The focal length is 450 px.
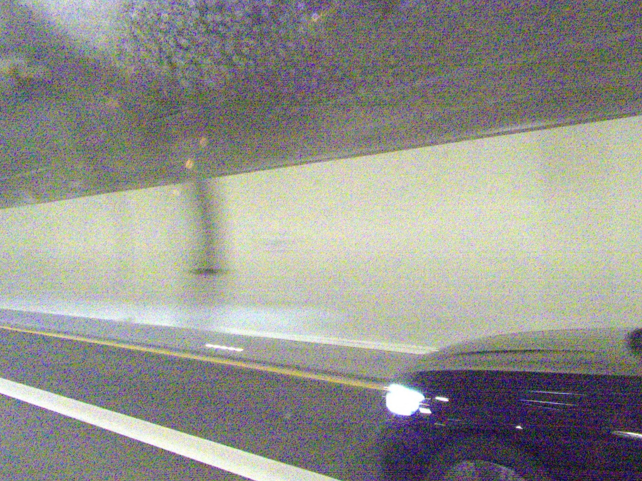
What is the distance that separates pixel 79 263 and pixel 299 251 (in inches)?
300

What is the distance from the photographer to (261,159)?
8444 mm

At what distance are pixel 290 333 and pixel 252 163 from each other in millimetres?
3099

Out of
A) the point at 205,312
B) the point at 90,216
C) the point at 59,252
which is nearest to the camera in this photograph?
the point at 205,312

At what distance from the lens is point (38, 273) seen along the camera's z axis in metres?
14.1

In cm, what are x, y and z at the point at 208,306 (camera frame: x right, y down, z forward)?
(-228, 130, 946)

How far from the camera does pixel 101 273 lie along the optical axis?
12.1 meters

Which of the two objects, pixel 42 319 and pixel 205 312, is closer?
pixel 205 312

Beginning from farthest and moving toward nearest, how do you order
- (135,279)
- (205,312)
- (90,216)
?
1. (90,216)
2. (135,279)
3. (205,312)

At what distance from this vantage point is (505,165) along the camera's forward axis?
19.7 ft

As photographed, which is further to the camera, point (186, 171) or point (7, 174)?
point (7, 174)

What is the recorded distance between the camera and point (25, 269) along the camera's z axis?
14.6 metres

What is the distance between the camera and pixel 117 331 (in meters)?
9.39

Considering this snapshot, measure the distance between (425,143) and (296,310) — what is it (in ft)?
11.7

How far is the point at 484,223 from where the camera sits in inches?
247

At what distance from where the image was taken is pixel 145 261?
11004 mm

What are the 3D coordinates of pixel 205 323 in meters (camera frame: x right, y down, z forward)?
(-2.31, 1.62, 9.35)

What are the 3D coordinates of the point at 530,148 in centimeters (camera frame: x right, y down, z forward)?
(276, -116, 580)

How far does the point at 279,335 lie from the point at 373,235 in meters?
2.48

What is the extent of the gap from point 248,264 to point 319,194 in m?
2.15

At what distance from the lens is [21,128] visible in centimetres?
1221

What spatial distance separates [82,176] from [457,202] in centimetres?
969
